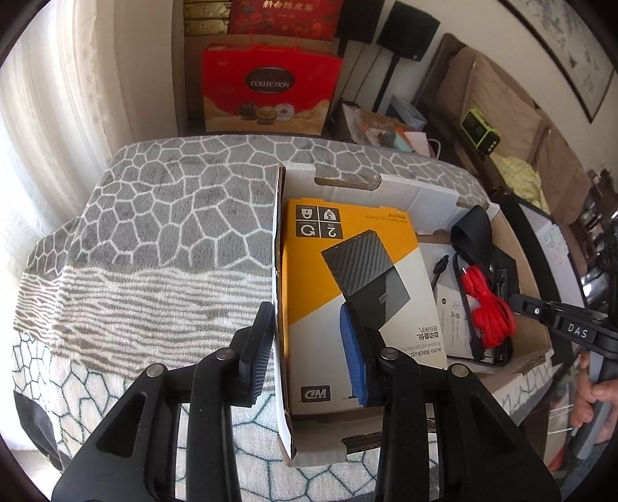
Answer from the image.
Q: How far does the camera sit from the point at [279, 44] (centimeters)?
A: 42 centimeters
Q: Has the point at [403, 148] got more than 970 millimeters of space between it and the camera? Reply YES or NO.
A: NO
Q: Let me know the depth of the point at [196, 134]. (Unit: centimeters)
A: 54 centimeters
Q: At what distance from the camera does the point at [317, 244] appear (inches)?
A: 6 inches
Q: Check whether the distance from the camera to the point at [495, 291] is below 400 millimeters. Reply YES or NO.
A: YES
